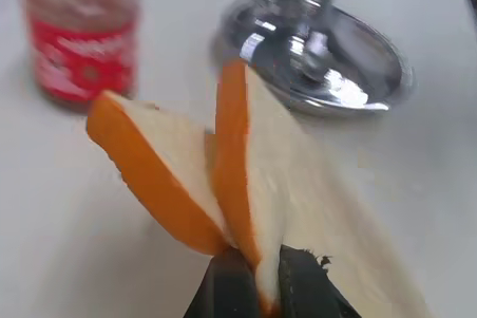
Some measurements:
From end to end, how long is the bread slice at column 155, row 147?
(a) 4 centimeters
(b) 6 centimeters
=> a
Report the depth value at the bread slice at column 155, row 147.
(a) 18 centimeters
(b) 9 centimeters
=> b
